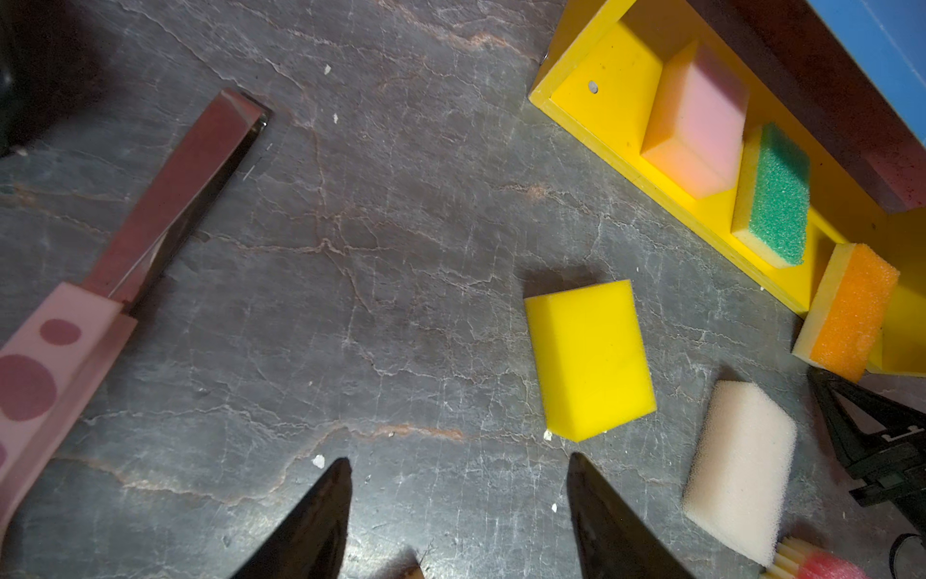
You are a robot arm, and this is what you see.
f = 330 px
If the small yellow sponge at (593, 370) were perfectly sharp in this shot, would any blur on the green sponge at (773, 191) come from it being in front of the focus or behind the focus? behind the focus
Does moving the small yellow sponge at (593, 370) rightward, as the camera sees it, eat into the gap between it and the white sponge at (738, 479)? yes
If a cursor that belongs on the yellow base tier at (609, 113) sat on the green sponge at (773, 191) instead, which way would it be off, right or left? right
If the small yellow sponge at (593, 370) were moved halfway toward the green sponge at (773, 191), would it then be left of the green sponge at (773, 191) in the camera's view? yes
